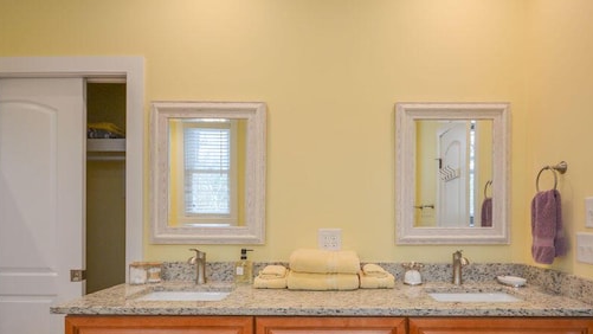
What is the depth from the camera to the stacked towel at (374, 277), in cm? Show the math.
Opposite edges: (358, 277), (394, 276)
True span parallel to the image plane ≈ 17.0 cm
Span in pixels = √((394 - 358)² + (277 - 276)²) = 36 px
Focal length ≈ 350 px
Distance = focal length × true span / span in pixels = 350 × 17.0 / 36 = 165.3 cm
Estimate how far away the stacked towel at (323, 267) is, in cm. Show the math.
Opposite edges: (288, 269), (360, 271)
True span parallel to the image plane ≈ 33.9 cm
Span in pixels = √((360 - 288)² + (271 - 269)²) = 72 px
Distance = focal length × true span / span in pixels = 350 × 33.9 / 72 = 164.8 cm
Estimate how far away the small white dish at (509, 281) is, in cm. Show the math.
Opposite edges: (496, 279), (526, 283)
True span parallel to the image plane ≈ 15.0 cm
Span in pixels = √((526 - 496)² + (283 - 279)²) = 30 px
Distance = focal length × true span / span in pixels = 350 × 15.0 / 30 = 175.0 cm
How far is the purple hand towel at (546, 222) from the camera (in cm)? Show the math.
Opposite edges: (548, 189), (549, 264)
True span parallel to the image plane ≈ 33.6 cm
Span in pixels = √((549 - 548)² + (264 - 189)²) = 75 px
Distance = focal length × true span / span in pixels = 350 × 33.6 / 75 = 156.8 cm
